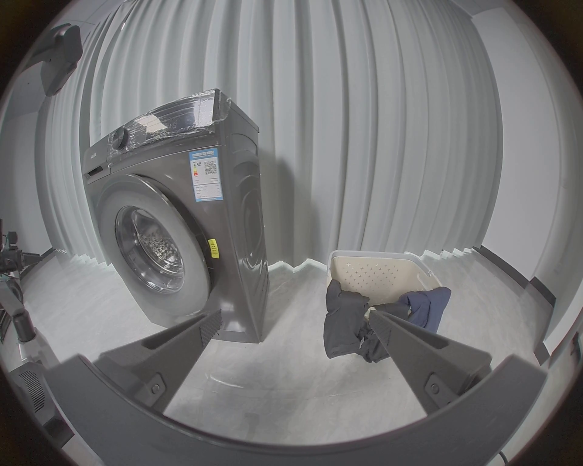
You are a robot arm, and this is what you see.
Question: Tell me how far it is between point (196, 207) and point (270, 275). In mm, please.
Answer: About 751 millimetres

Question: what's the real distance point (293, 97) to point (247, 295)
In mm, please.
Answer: About 892 millimetres

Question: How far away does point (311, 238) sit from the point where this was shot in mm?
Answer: About 1055 millimetres

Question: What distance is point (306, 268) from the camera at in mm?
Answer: About 1062 millimetres

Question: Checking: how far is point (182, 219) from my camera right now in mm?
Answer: About 288 millimetres

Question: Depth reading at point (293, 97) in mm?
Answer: About 638 millimetres

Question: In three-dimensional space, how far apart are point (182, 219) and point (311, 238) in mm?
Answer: About 849 millimetres

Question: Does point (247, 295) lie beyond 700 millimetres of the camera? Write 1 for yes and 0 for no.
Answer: 0

